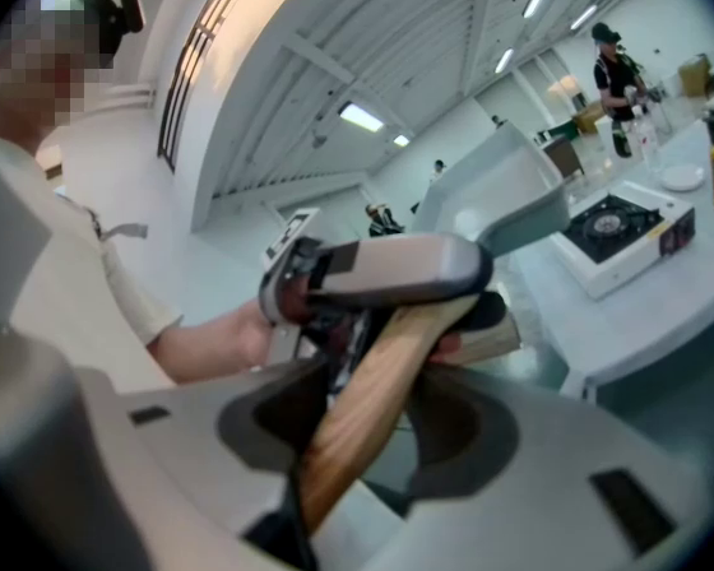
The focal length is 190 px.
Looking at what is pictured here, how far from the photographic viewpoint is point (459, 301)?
94 mm

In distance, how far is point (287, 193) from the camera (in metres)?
2.893

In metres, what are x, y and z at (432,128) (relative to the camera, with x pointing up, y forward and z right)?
(4.412, 4.106, 2.123)

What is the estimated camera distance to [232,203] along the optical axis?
2091mm

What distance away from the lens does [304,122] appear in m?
1.791

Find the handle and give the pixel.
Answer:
(367,403)

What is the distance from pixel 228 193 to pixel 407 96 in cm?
336.1

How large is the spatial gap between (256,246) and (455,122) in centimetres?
582.0

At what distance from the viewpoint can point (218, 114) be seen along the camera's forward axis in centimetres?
80.8

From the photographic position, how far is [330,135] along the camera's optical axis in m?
2.450

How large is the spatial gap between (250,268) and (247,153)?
1.320m

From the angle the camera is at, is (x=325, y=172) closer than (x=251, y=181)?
No

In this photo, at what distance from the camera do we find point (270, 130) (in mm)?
1573

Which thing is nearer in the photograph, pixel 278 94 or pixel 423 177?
pixel 278 94

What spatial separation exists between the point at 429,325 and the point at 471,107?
21.475ft

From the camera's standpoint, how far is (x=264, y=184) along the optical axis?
2496 millimetres

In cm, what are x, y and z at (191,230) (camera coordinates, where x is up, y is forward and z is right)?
(56.1, 169.2, -182.6)

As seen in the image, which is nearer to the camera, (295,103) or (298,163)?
(295,103)
